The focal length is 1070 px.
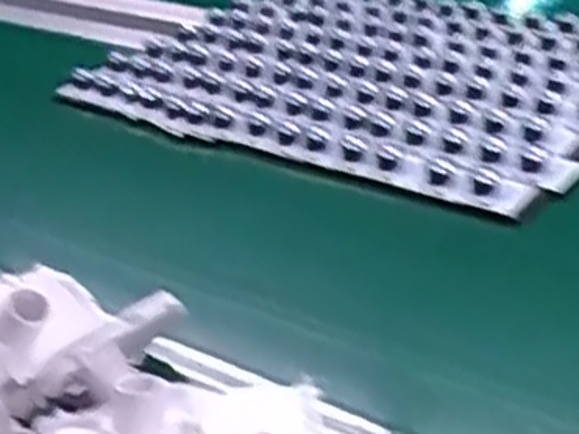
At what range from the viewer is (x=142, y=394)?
54.0cm

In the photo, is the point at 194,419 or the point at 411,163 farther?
the point at 411,163

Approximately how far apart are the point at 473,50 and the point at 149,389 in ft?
1.691

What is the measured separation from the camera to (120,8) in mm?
1783

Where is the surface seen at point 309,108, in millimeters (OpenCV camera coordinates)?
(17, -89, 880)

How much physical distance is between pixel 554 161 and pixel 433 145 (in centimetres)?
9.2

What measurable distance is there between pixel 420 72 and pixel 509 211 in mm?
214

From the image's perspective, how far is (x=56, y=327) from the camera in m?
0.600

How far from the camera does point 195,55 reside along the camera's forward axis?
99.5 cm

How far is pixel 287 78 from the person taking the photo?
3.056 ft

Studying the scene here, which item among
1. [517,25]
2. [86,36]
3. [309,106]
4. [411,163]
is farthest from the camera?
[86,36]

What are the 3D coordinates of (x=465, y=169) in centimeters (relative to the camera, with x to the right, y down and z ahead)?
(12.7, -3.4, 76.6)

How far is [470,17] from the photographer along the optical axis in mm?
1007

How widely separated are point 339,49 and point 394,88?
0.310 ft

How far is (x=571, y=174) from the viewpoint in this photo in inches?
29.75

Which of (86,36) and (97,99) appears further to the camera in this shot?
(86,36)

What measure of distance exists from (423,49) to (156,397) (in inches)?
19.82

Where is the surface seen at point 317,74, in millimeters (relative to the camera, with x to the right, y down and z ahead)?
(24, -124, 929)

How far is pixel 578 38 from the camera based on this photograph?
0.933 m

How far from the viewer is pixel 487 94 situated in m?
0.864

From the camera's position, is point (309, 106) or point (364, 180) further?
point (309, 106)

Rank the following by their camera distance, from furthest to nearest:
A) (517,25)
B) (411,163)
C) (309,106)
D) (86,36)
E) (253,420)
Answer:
1. (86,36)
2. (517,25)
3. (309,106)
4. (411,163)
5. (253,420)

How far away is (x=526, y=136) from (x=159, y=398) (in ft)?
1.273
